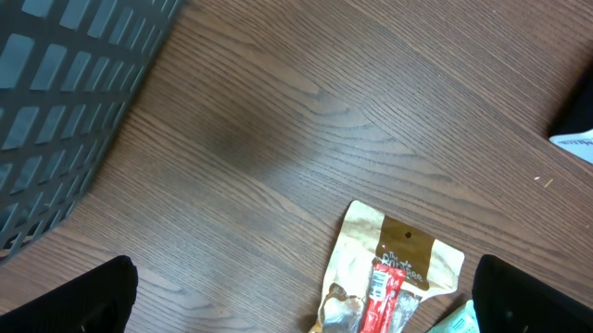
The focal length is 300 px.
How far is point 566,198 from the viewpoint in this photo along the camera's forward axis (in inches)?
14.30

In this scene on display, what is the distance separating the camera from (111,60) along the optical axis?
21.8 cm

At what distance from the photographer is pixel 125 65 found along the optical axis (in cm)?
24.5

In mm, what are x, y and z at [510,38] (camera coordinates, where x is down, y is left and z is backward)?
(-142, -232, -326)

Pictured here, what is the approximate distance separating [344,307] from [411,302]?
0.076 metres

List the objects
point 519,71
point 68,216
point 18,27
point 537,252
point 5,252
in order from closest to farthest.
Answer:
point 18,27
point 5,252
point 68,216
point 519,71
point 537,252

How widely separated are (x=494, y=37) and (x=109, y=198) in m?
0.462

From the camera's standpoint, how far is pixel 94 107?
0.762 feet

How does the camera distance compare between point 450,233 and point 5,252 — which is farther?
point 450,233

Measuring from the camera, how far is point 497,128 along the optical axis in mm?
343

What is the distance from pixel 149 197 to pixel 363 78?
27.3 cm

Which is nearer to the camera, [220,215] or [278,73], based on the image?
[278,73]

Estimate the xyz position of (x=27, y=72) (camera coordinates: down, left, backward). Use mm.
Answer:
(-47, 133, -146)

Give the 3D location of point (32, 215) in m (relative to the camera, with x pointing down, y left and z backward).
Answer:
(0.036, 0.204, -0.229)

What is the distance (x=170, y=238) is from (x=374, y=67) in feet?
0.984

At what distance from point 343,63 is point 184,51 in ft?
0.548

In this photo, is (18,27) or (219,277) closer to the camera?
(18,27)

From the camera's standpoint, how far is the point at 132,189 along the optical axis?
33.6 centimetres

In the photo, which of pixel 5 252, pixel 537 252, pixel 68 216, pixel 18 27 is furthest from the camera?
pixel 537 252

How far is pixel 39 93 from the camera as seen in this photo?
0.162 metres

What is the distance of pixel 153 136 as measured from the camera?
326 mm

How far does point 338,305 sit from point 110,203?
28.7 centimetres

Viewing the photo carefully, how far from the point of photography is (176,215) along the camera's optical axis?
344 mm
